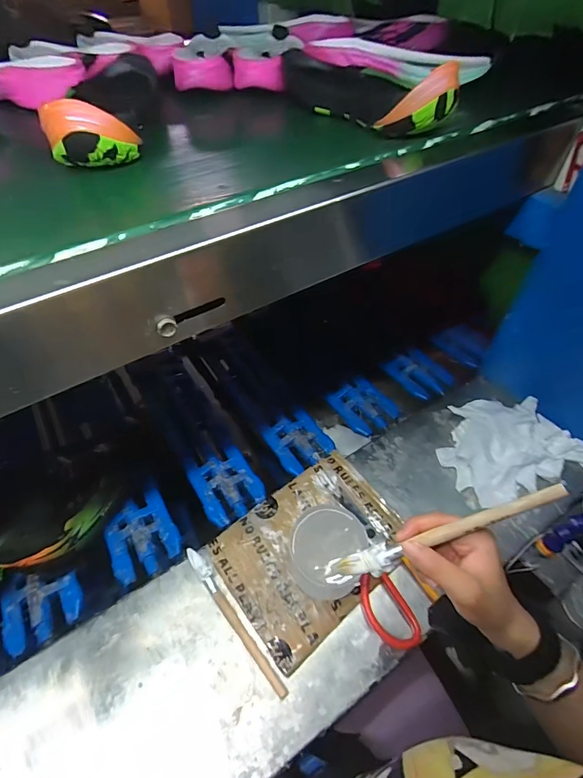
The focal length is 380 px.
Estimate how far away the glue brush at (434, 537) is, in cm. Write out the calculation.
Edge pixels: (327, 580), (564, 486)
Real size across the view ≈ 20.7 cm
Apparent size = √((564 - 327)² + (580 - 486)²) = 255 px
Distance from the camera = focal length · real size / apparent size = 380 · 20.7 / 255 = 30.8 cm
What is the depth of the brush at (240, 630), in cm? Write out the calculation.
Edge pixels: (190, 548), (284, 699)
Real size across the view ≈ 20.9 cm
Apparent size = √((284 - 190)² + (699 - 548)²) = 178 px
Distance from the camera = focal length · real size / apparent size = 380 · 20.9 / 178 = 44.6 cm
